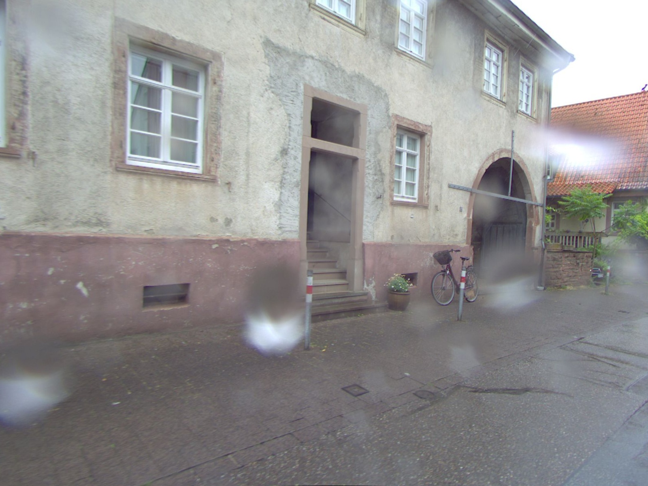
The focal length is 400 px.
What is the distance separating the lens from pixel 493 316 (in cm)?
727

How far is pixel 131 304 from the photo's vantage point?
491cm

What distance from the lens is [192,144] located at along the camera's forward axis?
5602mm

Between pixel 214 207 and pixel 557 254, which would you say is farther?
pixel 557 254

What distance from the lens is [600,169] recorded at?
2056cm

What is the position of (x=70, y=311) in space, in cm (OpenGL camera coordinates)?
(-285, -74, -457)

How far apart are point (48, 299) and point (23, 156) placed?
1.48m

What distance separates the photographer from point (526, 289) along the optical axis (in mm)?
11448

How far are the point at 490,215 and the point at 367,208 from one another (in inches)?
296

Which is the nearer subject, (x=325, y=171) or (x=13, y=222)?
(x=13, y=222)

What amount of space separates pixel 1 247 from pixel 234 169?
2.79 m

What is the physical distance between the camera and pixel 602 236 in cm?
1989

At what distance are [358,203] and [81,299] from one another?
184 inches

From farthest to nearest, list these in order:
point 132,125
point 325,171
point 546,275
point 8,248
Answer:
1. point 546,275
2. point 325,171
3. point 132,125
4. point 8,248

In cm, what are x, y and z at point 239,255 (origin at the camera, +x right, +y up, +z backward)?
(-122, -18, -579)

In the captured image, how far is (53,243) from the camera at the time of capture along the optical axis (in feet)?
14.4

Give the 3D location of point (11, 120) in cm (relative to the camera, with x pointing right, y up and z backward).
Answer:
(-319, 120, -418)

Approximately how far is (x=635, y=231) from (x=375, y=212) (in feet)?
48.3

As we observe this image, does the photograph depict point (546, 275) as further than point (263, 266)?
Yes

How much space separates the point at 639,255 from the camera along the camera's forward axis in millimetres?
16800

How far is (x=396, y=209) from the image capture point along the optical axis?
26.7 feet

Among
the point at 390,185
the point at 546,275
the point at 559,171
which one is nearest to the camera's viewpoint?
the point at 390,185

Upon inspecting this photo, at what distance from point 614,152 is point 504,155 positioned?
45.6ft
